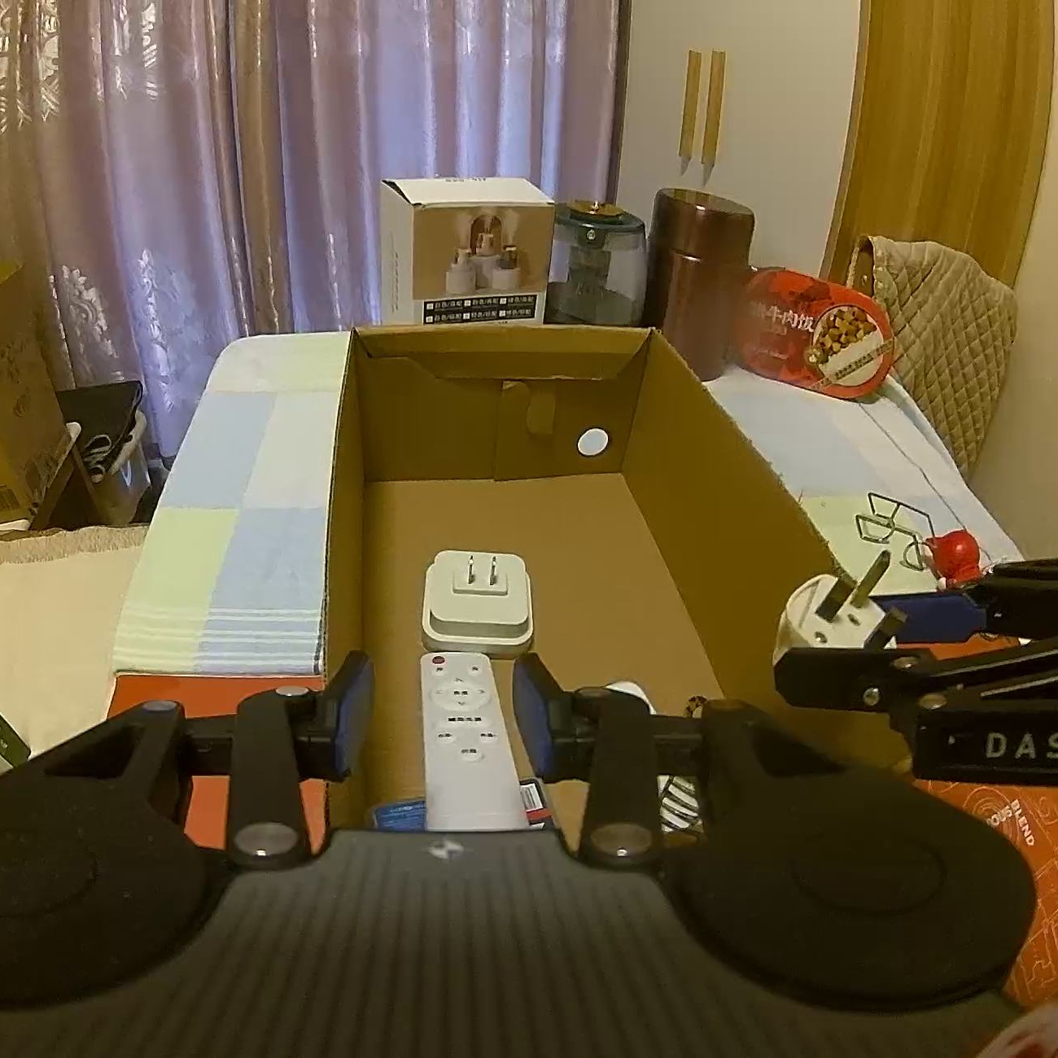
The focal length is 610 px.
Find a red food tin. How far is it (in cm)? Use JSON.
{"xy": [819, 334], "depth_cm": 58.4}
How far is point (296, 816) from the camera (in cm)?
6.5
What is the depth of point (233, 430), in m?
0.52
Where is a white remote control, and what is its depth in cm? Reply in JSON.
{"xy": [465, 741], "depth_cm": 26.0}
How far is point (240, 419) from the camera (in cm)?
53.0
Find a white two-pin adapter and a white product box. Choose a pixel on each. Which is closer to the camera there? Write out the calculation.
White two-pin adapter: at (478, 607), depth ~ 33.9 cm
White product box: at (465, 253), depth ~ 49.3 cm
Compare the depths: 33.9 < 49.3
Closer: white two-pin adapter
